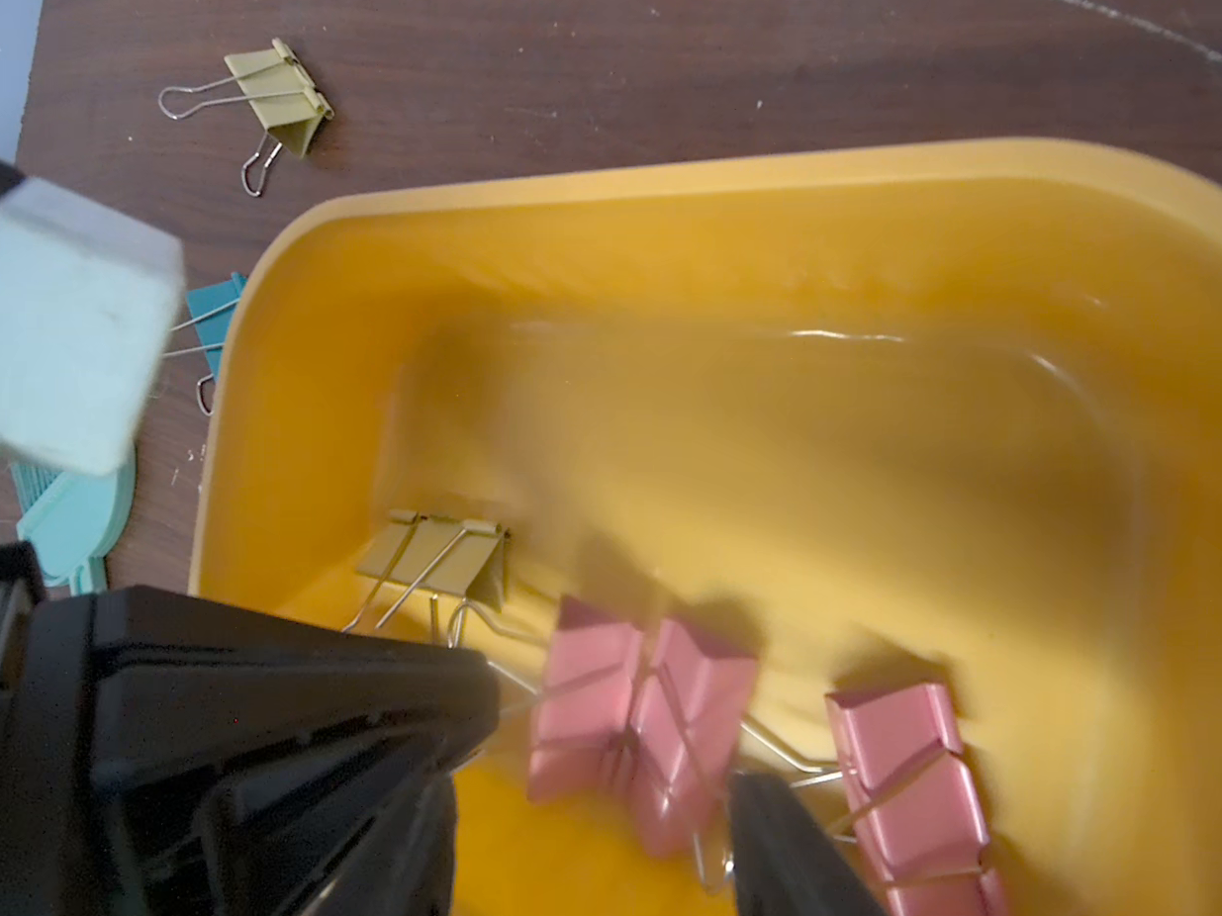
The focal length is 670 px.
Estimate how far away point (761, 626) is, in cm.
17.9
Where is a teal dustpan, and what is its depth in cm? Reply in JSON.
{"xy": [81, 533], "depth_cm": 36.6}
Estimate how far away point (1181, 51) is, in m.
0.148
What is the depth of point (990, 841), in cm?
14.8
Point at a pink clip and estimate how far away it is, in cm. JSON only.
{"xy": [695, 693], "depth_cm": 17.1}
